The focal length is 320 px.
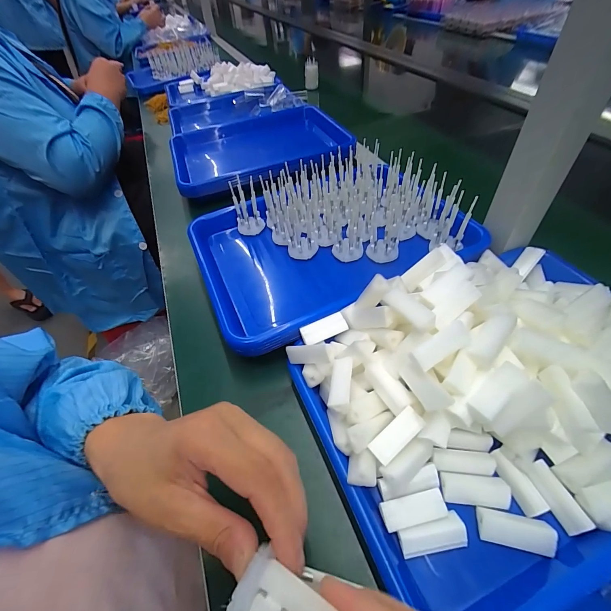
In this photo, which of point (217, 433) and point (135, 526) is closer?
point (217, 433)

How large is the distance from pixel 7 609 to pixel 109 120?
927 millimetres

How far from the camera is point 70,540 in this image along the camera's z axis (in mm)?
174

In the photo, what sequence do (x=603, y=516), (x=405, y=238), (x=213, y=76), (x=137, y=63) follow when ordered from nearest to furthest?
(x=603, y=516) → (x=405, y=238) → (x=213, y=76) → (x=137, y=63)

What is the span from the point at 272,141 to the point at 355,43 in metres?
0.925

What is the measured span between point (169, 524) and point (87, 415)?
11.2 centimetres

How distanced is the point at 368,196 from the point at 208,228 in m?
0.235

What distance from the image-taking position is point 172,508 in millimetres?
165

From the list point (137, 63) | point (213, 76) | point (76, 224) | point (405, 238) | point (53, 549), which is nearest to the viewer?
point (53, 549)

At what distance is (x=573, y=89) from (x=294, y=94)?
2.330 feet

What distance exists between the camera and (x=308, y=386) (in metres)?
0.289

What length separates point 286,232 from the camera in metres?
0.425

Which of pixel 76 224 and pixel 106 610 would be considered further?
pixel 76 224

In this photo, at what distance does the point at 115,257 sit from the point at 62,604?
0.862 meters

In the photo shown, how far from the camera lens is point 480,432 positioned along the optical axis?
0.255m

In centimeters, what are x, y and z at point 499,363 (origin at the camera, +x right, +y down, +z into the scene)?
(14.0, 4.2, 22.9)

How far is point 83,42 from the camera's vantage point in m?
1.606

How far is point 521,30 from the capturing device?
1.107 meters

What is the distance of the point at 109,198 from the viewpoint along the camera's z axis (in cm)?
82.4

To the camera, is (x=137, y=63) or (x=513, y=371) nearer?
(x=513, y=371)

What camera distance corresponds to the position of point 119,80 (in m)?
0.875

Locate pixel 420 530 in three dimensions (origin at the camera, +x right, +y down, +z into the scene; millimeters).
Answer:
(80, 157, 220)

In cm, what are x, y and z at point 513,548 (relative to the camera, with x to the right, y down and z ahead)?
(14.4, 16.8, 21.8)
